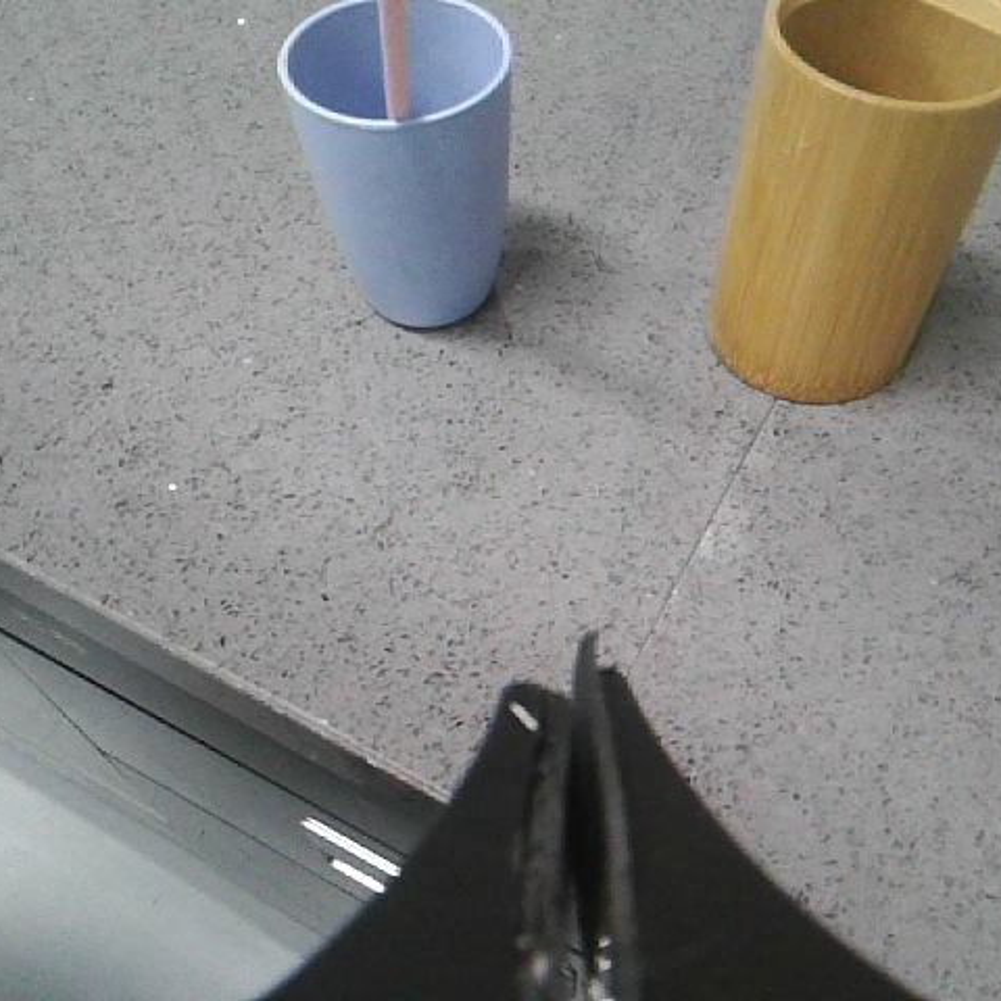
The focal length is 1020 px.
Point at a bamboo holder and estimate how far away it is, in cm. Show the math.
Location: (945, 78)
Opposite edges: (737, 170), (969, 214)
Apparent span = √((969 − 737)² + (214 − 170)²) = 236 px
Physical span ≈ 7.5 cm
Distance = focal length × physical span / apparent span = 1020 × 7.5 / 236 = 32.4 cm
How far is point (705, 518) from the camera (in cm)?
36.5
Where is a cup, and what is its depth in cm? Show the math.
Location: (413, 188)
Opposite edges: (309, 163), (507, 163)
Apparent span = 507 − 309 = 198 px
Physical span ≈ 6.9 cm
Distance = focal length × physical span / apparent span = 1020 × 6.9 / 198 = 35.5 cm
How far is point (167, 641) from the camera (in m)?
0.337
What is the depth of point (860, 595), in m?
0.346
